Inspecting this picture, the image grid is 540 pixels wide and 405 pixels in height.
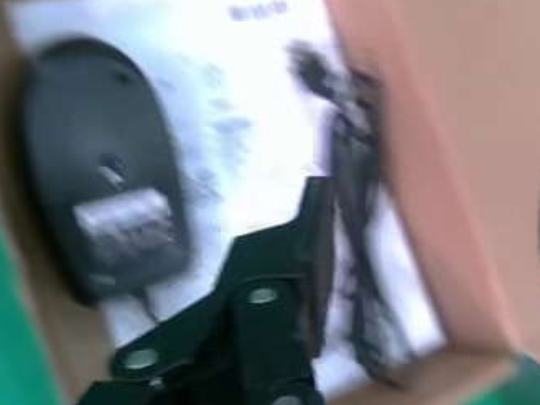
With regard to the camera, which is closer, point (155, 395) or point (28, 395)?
point (155, 395)

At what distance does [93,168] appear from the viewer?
290 millimetres

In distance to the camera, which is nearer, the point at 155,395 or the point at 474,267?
the point at 155,395

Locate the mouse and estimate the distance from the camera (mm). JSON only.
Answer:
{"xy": [101, 181], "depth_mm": 291}

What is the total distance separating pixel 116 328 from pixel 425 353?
0.140 meters

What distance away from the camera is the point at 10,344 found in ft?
0.985

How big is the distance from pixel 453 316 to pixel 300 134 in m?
0.112

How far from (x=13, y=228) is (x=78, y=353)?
55mm

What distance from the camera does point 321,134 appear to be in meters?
0.346

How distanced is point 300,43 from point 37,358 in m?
0.180

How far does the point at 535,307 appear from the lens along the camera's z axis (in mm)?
303

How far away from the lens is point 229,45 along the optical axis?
1.122 feet

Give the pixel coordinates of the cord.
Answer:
(353, 198)

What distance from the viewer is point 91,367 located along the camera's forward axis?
11.80 inches

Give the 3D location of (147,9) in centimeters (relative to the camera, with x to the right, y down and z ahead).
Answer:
(-5.3, -8.7, 33.4)

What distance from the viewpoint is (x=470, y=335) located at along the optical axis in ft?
1.052

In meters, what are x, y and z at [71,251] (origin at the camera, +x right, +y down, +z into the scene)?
(-0.072, 0.018, 0.286)

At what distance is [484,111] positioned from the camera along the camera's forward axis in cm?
30.9

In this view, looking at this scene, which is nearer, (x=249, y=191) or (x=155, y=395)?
(x=155, y=395)
